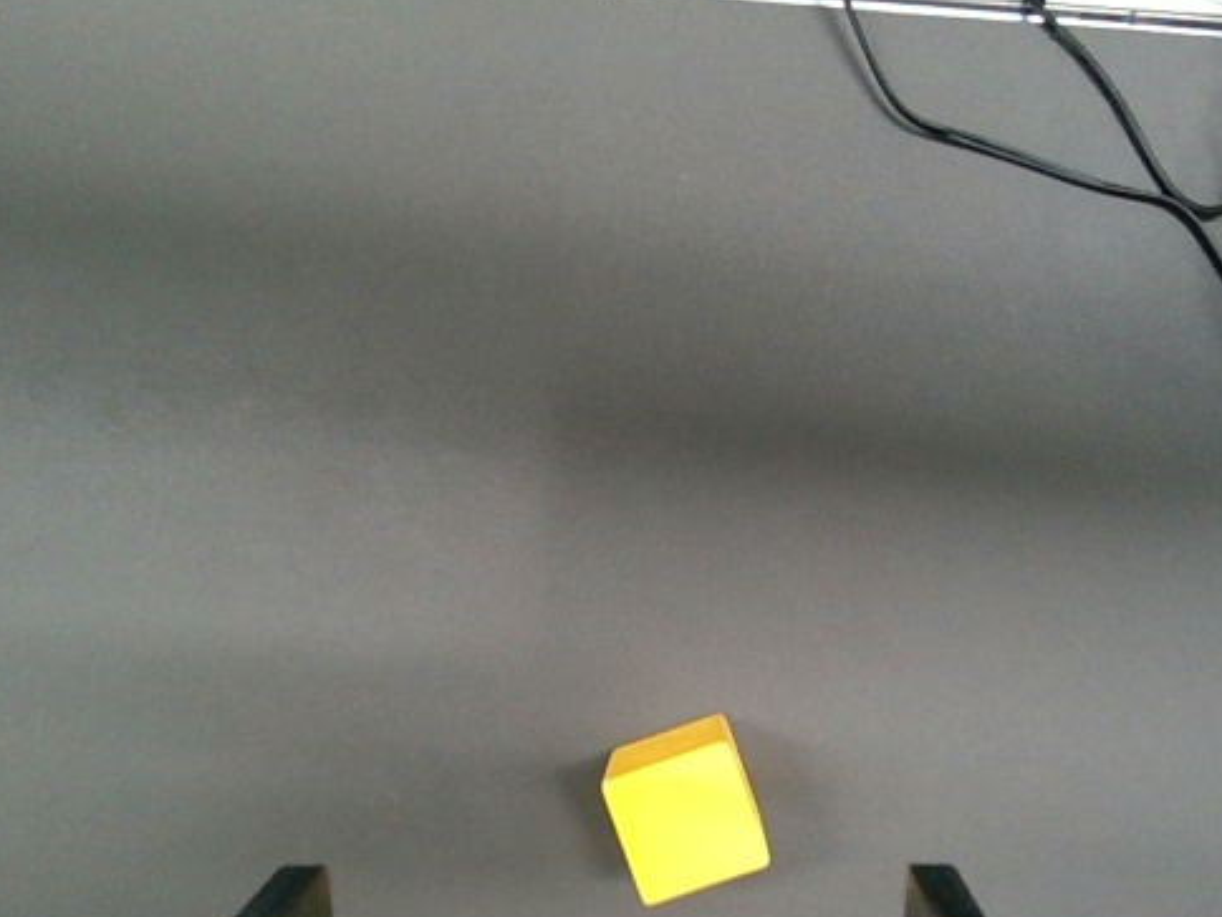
- grip width for the yellow block @ x=675, y=789: 0.051 metres.
- depth reading for the yellow block @ x=675, y=789: 0.358 metres.
